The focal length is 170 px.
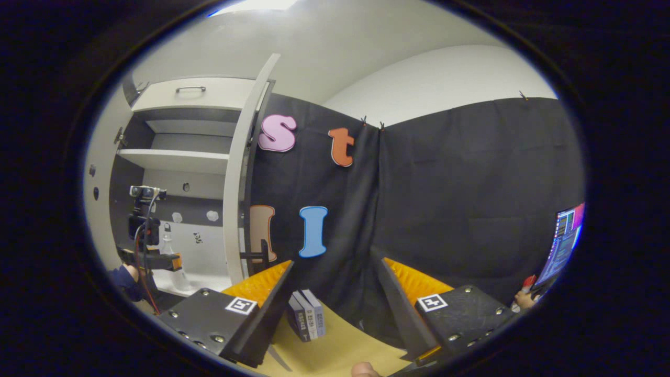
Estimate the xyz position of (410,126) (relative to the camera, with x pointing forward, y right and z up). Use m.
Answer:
(0.961, 0.497, 0.490)

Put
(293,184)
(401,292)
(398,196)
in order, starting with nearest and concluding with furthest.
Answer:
1. (401,292)
2. (293,184)
3. (398,196)

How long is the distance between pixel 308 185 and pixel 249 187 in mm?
485

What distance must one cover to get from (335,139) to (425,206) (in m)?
0.677

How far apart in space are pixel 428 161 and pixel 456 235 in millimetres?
478

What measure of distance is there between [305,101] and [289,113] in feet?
0.613

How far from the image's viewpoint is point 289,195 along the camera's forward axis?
0.790 meters

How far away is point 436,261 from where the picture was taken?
654mm

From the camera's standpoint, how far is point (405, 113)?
1.146 m

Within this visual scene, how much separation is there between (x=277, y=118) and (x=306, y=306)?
95.4 centimetres

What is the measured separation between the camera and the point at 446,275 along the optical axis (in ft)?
1.925

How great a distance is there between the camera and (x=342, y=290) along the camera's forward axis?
870mm

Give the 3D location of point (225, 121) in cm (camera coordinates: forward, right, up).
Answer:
(41.5, -35.7, 26.1)

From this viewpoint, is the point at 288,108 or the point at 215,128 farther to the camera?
the point at 288,108

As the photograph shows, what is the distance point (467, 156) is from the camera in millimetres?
651

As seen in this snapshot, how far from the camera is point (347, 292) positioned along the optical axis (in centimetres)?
89.3

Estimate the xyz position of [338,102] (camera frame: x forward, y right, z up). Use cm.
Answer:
(195.9, 4.1, 135.3)

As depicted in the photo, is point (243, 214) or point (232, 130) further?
point (232, 130)

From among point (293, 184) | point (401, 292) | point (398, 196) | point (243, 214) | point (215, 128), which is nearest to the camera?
point (401, 292)

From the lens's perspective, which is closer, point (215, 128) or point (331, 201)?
point (215, 128)

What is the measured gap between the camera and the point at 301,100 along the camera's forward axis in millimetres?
907

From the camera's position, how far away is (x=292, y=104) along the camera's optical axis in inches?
33.96

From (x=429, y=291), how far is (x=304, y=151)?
87.0 centimetres
